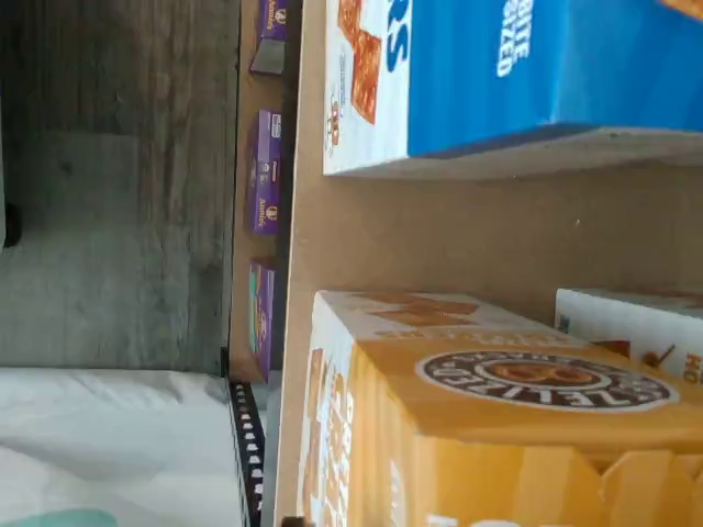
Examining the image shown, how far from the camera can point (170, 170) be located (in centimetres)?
98.9

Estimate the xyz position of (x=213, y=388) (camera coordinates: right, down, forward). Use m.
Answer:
(-0.216, 0.165, 0.972)

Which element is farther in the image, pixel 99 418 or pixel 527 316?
pixel 99 418

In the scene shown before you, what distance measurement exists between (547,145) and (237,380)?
2.902ft

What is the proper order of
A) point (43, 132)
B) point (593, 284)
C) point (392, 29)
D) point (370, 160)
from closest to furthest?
point (392, 29) → point (370, 160) → point (593, 284) → point (43, 132)

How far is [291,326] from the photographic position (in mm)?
311

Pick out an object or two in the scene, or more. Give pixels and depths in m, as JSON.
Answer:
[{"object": "wooden board", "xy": [439, 231], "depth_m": 0.323}, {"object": "blue box", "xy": [527, 66], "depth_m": 0.113}]

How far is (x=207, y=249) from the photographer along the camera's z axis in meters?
1.01

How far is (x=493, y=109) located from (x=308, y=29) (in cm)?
20.0

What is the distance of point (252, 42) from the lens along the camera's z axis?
88.5cm

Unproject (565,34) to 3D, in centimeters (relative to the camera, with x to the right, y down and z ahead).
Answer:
(3.1, -3.7, 10.2)

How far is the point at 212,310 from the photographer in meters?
1.02

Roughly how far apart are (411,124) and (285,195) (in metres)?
0.17

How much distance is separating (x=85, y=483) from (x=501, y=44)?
0.87 m

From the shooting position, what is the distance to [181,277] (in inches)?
39.71

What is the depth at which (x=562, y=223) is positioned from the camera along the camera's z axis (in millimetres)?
339

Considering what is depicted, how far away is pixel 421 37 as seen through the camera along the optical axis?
168 mm

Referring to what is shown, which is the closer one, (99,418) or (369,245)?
(369,245)
